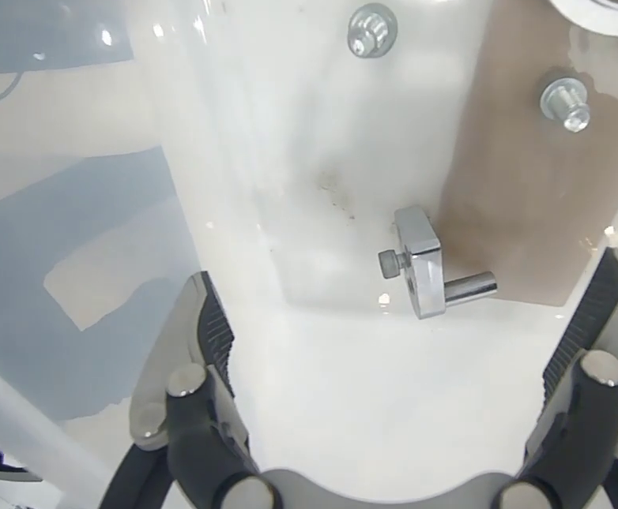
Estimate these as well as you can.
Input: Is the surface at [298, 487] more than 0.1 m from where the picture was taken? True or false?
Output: false
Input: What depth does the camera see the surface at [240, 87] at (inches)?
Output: Looks like 4.7 in.
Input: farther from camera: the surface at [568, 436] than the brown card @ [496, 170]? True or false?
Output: false
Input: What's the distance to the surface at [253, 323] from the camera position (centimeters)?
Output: 19.9 cm, roughly.
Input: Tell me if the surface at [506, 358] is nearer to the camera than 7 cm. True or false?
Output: false
